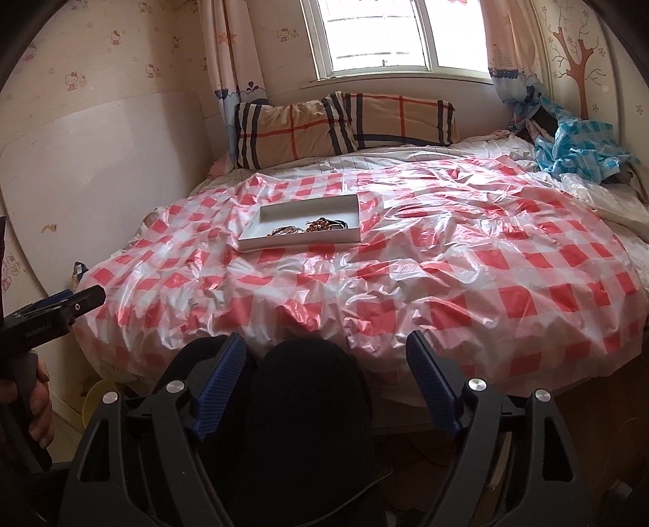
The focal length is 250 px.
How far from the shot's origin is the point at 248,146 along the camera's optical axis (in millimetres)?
1147

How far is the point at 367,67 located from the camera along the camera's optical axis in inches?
44.93

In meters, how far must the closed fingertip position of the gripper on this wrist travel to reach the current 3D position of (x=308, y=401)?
0.131

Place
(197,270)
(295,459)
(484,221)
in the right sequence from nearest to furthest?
(295,459), (484,221), (197,270)

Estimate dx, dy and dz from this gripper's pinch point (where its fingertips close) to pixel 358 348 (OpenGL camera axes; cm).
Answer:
(4.1, -6.1, -17.8)

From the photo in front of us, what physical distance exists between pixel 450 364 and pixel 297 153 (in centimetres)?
124.9

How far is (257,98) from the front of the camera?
44.09 inches

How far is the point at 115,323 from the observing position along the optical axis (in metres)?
0.401

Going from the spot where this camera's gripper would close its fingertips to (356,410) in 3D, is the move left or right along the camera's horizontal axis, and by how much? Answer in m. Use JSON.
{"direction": "right", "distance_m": 0.029}

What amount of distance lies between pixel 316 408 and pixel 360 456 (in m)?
0.065

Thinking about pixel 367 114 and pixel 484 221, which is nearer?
pixel 484 221

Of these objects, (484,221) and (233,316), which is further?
(484,221)

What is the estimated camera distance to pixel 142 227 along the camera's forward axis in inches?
29.66

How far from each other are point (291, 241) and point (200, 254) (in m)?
0.251

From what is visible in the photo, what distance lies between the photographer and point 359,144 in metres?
1.144

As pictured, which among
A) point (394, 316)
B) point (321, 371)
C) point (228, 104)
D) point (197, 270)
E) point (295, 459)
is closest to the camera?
point (295, 459)

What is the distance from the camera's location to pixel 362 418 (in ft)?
0.693

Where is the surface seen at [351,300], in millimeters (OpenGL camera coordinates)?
(38, -41, -359)

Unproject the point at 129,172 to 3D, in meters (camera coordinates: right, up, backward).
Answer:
(-0.856, 0.435, -0.773)

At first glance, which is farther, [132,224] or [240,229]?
[132,224]

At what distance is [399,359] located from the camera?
296 millimetres

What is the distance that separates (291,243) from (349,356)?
0.321 m

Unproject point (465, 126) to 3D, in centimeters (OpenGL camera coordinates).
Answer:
(80.2, 83.6, -108.4)

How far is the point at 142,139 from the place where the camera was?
80.7 cm

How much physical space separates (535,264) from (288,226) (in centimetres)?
58.5

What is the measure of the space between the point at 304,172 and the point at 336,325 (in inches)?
35.98

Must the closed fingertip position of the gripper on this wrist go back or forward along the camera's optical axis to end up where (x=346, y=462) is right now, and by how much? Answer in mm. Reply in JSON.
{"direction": "forward", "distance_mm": 40}
